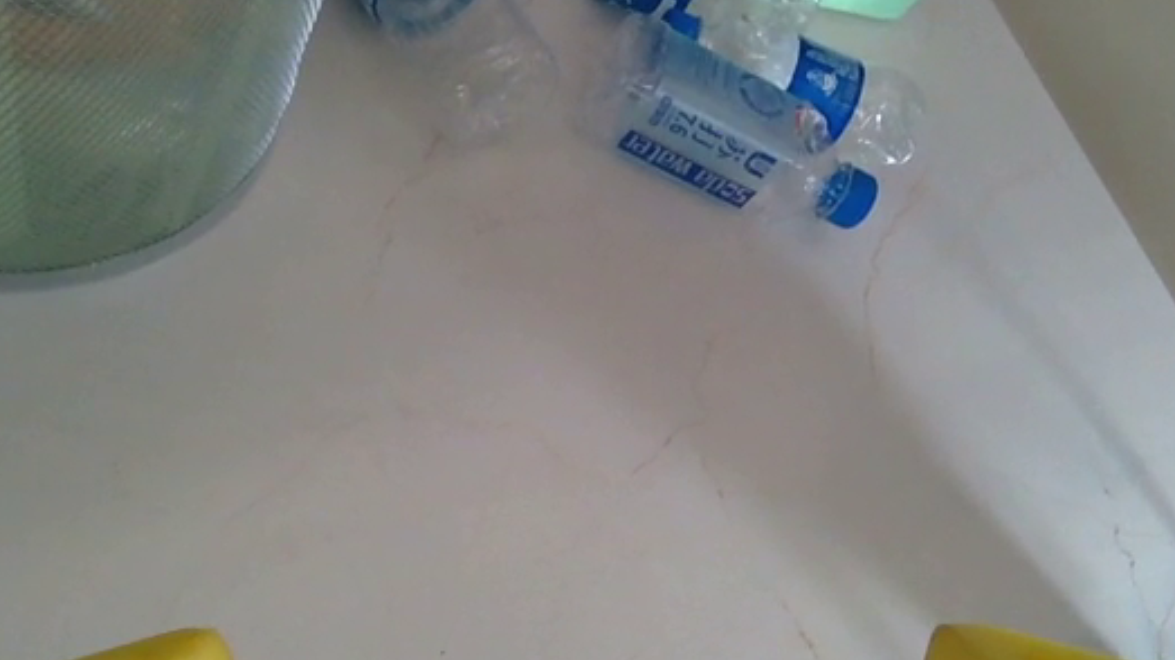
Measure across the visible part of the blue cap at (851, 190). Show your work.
Real size ≈ 3.1 cm
Opposite edges: (836, 222), (862, 170)
Size in the image = √((862 - 836)² + (222 - 170)²) = 58 px
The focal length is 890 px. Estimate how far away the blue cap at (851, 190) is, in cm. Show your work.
Distance = focal length · real size / size in the image = 890 · 3.1 / 58 = 47.6 cm
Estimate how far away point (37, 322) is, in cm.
31.7
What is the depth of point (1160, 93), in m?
0.67
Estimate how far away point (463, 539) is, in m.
0.35
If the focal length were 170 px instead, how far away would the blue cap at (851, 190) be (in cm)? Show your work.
Distance = focal length · real size / size in the image = 170 · 3.1 / 58 = 9.1 cm
